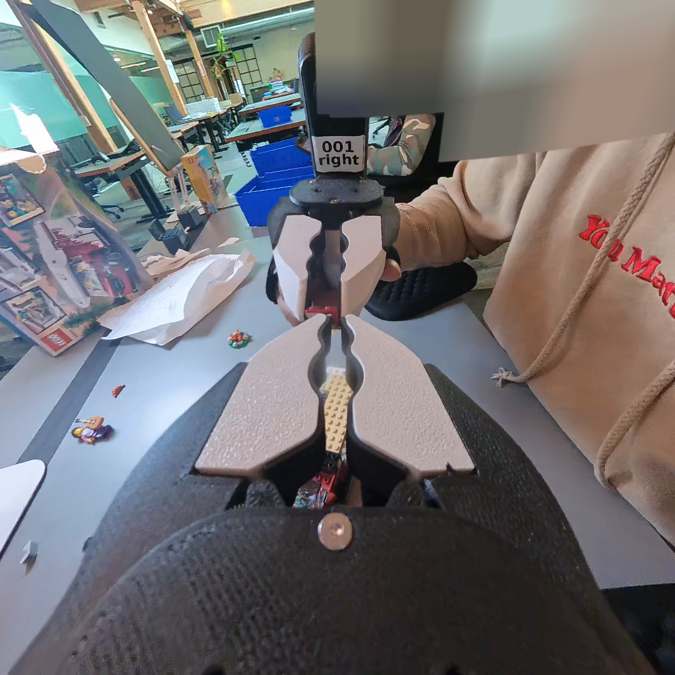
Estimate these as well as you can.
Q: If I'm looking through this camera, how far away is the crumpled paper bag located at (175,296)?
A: Around 47.7 centimeters.
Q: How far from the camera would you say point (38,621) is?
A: It's about 22.7 centimeters away.
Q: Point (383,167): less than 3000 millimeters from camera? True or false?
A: True
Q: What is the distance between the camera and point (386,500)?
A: Around 24.5 centimeters.
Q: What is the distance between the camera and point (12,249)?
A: Approximately 42.5 centimeters.
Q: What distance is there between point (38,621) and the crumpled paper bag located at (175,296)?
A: It comes to 38.9 centimeters.
